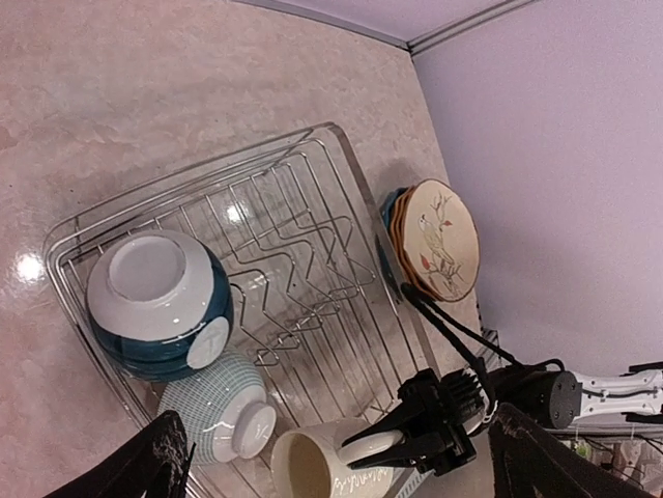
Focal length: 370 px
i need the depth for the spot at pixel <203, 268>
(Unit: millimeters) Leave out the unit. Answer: 233
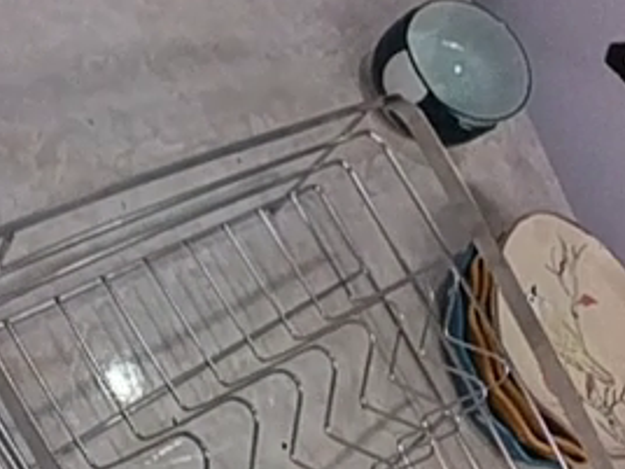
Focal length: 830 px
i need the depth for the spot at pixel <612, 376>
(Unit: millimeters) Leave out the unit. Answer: 615
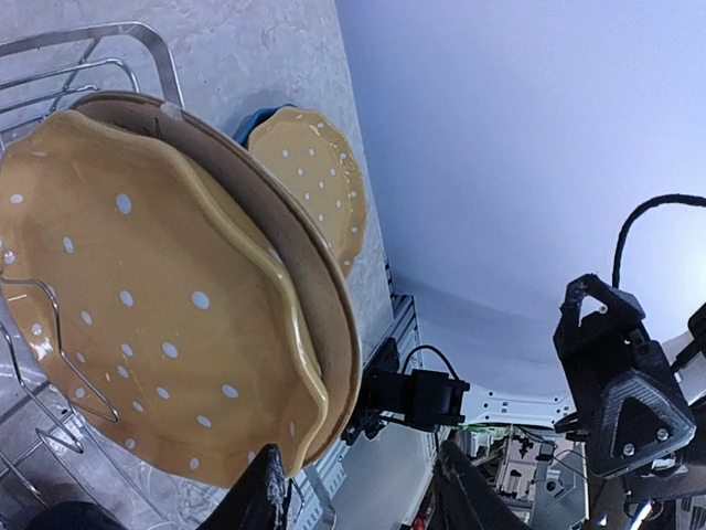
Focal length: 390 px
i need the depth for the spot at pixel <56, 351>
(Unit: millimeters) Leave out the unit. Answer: 184
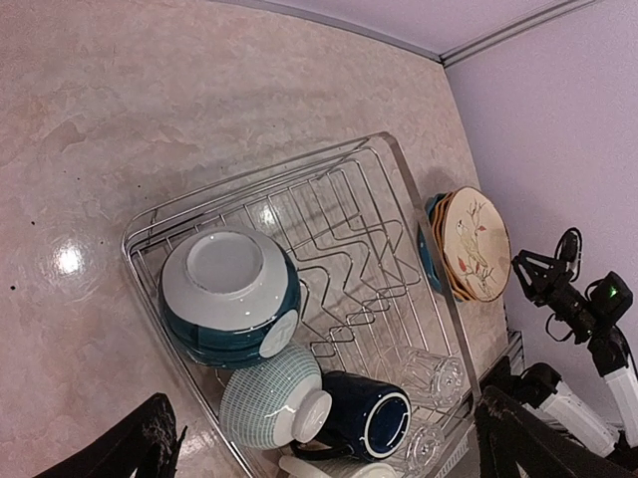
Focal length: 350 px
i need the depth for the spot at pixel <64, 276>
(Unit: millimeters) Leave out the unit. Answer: 252
